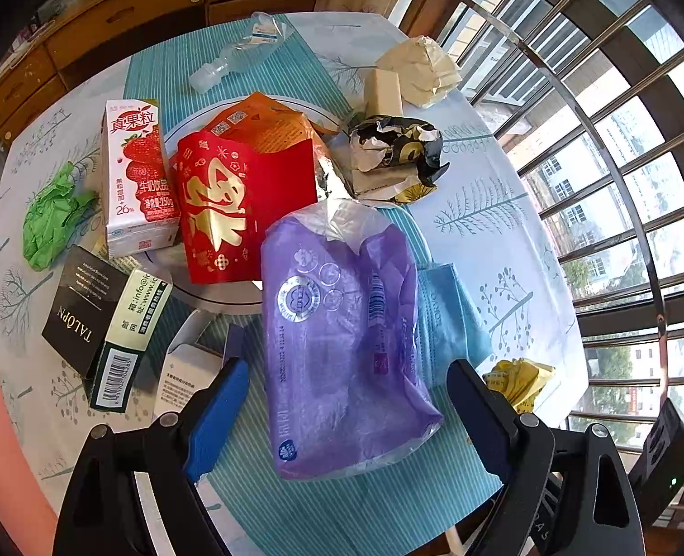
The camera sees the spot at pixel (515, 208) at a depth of 10 inches.
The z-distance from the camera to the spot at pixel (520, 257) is 9 inches.
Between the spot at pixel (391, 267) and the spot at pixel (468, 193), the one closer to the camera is the spot at pixel (391, 267).
